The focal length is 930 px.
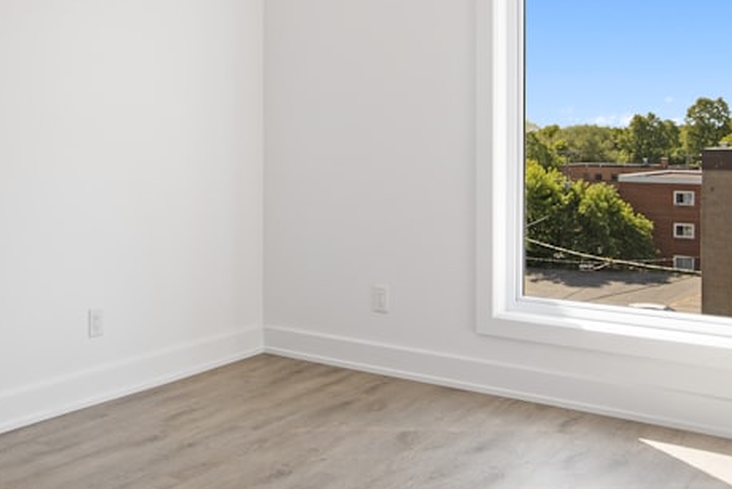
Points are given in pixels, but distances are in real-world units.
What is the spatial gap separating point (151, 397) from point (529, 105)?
6.94 feet

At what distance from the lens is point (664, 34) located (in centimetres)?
393

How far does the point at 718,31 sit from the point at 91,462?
2917 millimetres

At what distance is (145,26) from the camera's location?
4124 millimetres

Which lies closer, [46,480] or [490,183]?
[46,480]

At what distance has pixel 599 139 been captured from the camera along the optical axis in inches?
162

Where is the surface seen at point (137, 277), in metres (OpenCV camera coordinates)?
(-1.03, 0.15, 4.18)

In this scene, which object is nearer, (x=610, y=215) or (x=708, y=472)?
(x=708, y=472)

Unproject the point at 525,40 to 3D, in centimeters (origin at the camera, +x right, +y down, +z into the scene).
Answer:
(72, -92, 421)

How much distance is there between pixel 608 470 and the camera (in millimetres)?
3332

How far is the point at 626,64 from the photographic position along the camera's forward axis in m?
4.03

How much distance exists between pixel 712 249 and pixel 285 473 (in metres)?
1.93

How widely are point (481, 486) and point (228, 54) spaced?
250 centimetres

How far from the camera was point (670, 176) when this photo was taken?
397 cm

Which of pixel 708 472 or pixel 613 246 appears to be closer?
pixel 708 472

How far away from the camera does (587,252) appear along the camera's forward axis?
4.19 meters

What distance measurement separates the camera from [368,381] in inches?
174

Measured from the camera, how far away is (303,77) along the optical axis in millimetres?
4700

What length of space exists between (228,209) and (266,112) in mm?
571

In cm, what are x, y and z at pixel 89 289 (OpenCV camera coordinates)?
(-118, 19, 394)

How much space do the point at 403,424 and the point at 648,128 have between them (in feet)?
5.25
